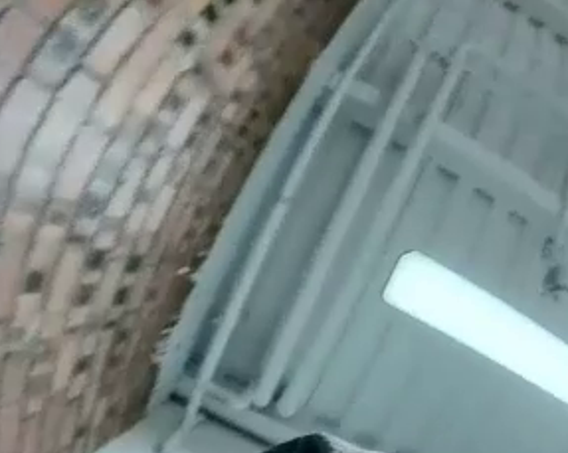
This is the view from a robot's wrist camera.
Looking through the camera, the spot at pixel column 361, row 86 is about 4.7 feet away.
Looking through the camera, the spot at pixel column 519, row 301 is about 4.4 feet away.
Looking through the camera, the spot at pixel column 529, row 240 is about 4.7 feet away.
Looking through the camera, the spot at pixel column 183, row 311 is about 3.5 feet away.
Looking through the camera, the spot at pixel column 72, row 351 is about 1.7 feet away.
Looking through the camera, the spot at pixel column 511, row 129 is about 5.2 feet away.
The scene depth at the spot at pixel column 311, row 349 is 3.7 feet.
The segment joining the spot at pixel column 311, row 349 and the spot at pixel column 529, row 240 has a length of 4.6 feet.
